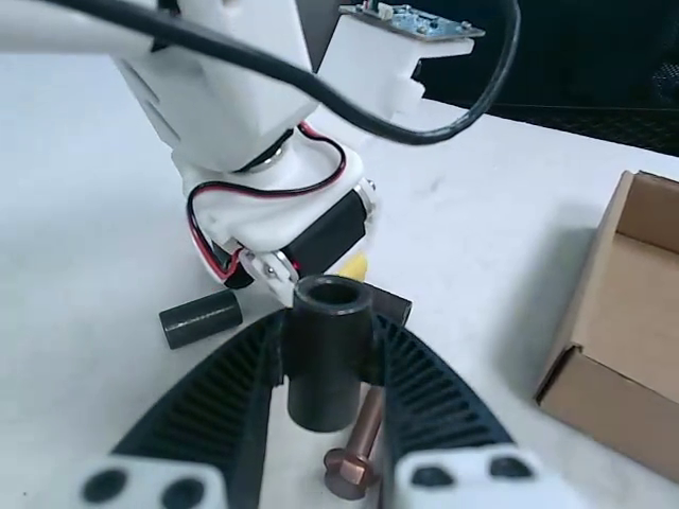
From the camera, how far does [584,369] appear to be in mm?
177

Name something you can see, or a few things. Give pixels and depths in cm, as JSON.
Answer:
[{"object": "upright black sleeve", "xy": [331, 387], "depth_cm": 11.1}]

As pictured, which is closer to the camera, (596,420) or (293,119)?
(293,119)

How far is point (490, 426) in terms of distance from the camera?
87mm

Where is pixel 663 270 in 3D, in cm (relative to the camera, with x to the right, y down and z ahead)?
(18.6, 0.9, 28.4)

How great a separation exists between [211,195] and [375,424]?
0.360 feet

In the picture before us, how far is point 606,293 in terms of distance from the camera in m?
0.265

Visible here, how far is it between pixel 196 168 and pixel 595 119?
2.309 feet

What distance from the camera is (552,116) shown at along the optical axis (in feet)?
2.350

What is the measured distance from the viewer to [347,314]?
0.106m

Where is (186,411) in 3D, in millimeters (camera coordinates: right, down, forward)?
(-30, 29, 88)

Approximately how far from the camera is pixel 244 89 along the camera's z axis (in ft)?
0.389

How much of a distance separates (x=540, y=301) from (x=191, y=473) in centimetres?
23.3

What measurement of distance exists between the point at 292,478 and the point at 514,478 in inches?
5.05

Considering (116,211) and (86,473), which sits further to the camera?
(116,211)

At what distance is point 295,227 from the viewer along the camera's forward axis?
0.146 m

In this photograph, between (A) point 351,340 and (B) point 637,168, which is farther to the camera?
(B) point 637,168

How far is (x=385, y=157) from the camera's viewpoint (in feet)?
1.250
